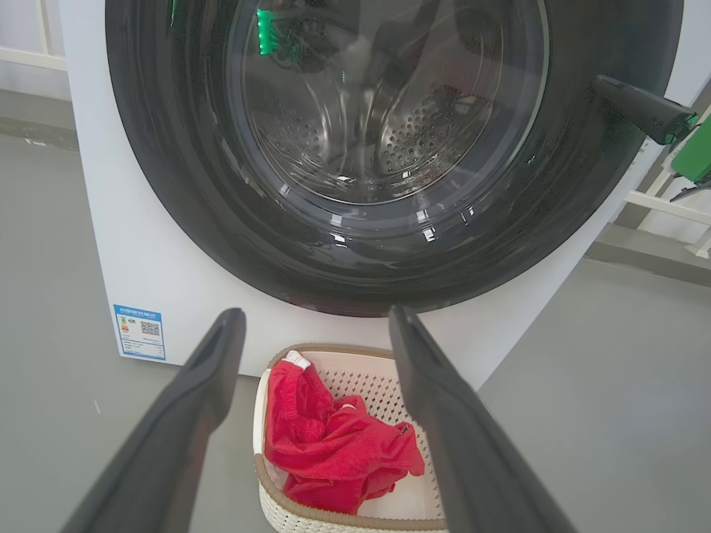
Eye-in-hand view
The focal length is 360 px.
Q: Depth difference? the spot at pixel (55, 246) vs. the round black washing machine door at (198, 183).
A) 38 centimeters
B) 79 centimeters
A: A
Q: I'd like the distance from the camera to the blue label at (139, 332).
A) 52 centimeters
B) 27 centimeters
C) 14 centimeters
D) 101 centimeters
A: A
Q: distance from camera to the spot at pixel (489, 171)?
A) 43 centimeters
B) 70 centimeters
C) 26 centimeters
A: A
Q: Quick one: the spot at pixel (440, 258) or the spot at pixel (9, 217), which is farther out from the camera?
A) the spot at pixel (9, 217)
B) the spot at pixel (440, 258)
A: A
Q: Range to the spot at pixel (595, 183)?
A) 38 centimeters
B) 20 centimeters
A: A
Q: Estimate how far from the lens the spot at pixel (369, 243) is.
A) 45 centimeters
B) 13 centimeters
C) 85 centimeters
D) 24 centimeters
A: A
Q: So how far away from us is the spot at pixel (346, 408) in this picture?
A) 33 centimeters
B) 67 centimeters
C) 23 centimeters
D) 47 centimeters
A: D
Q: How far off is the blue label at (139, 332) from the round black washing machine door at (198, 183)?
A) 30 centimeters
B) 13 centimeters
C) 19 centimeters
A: A
